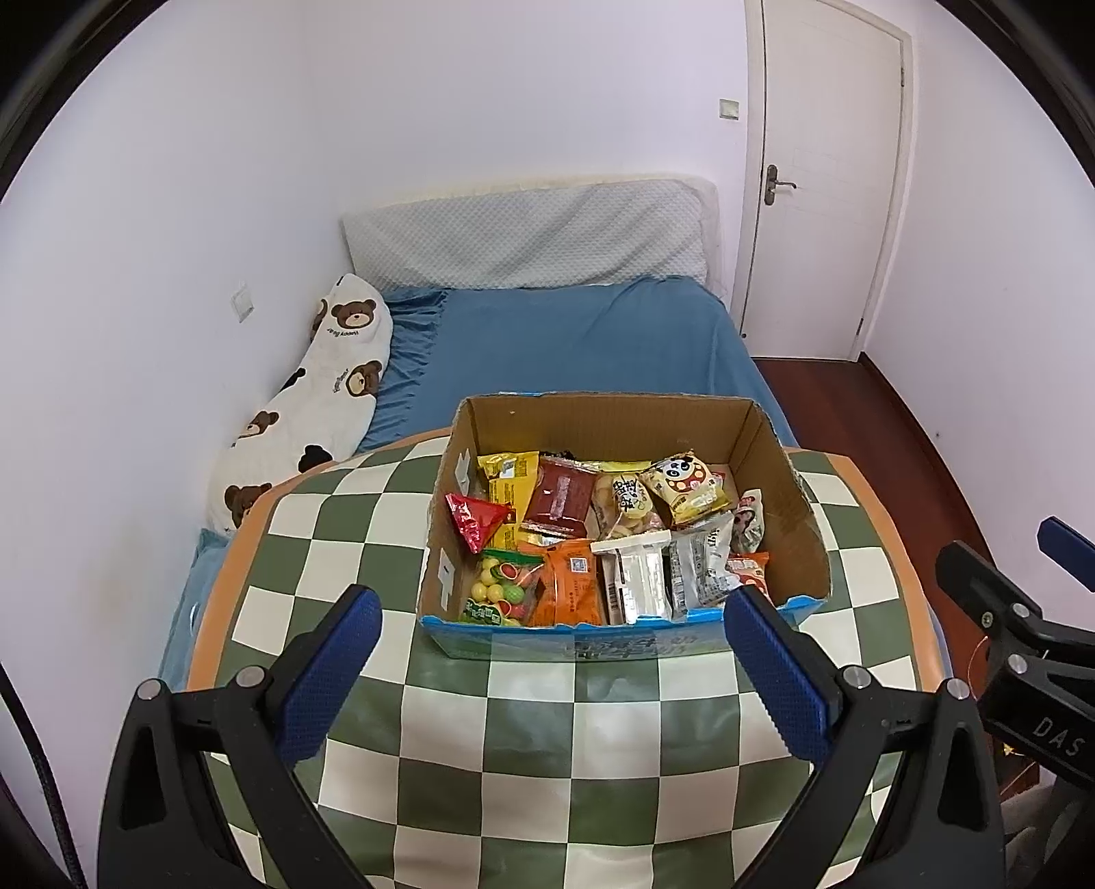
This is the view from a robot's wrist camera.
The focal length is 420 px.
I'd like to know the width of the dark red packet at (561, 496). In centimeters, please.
Just about 5.5 centimeters.

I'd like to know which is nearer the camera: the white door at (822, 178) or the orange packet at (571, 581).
Pretty sure it's the orange packet.

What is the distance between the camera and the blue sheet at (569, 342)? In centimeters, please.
It's 119.7 centimeters away.

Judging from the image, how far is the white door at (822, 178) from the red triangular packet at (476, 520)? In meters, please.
It comes to 1.839 meters.

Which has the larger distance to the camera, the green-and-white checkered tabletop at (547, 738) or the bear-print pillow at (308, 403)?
The farther one is the bear-print pillow.

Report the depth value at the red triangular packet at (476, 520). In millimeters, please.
It's about 348 millimeters away.

